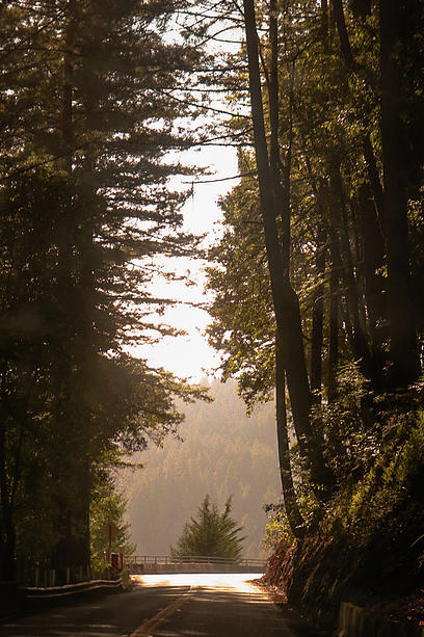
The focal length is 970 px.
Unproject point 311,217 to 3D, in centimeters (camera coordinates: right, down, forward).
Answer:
(322, -327, 3152)

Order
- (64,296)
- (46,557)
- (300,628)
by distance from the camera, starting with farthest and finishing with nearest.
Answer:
(46,557) → (64,296) → (300,628)

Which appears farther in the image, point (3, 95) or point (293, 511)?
point (3, 95)

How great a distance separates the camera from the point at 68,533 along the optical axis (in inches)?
1343

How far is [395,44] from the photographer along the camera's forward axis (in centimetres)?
1744

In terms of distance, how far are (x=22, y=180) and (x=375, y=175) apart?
11507 mm

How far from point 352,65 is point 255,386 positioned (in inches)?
678

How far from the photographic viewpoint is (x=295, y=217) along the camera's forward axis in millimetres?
33098

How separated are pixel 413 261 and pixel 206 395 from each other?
21040 mm

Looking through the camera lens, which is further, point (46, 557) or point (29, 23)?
point (46, 557)

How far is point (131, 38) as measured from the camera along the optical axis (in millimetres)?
26844

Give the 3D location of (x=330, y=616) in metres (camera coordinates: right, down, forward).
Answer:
(1.96, 4.91, 15.83)

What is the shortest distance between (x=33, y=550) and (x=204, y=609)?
15626mm

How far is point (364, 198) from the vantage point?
928 inches

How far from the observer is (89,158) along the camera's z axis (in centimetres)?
3289

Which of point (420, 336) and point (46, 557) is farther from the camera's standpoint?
point (46, 557)

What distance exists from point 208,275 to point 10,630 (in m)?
22.4

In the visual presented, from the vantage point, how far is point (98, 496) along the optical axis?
37.7m

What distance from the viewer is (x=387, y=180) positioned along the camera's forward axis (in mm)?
18177

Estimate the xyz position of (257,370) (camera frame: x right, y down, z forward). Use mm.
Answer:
(1721, 1981, 36784)

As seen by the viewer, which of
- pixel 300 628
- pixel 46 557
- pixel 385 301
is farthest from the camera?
pixel 46 557

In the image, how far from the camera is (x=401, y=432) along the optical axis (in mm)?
16351

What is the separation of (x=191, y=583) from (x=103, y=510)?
6.21 metres
